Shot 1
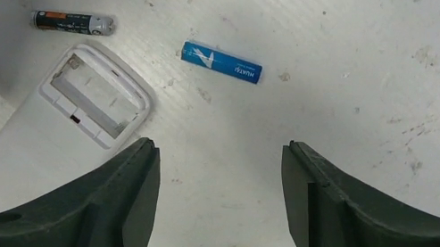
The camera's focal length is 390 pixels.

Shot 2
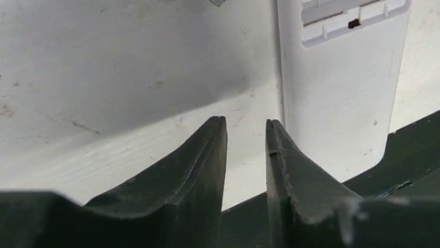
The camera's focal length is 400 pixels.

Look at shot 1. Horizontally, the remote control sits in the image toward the left.
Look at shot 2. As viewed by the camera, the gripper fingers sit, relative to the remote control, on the left.
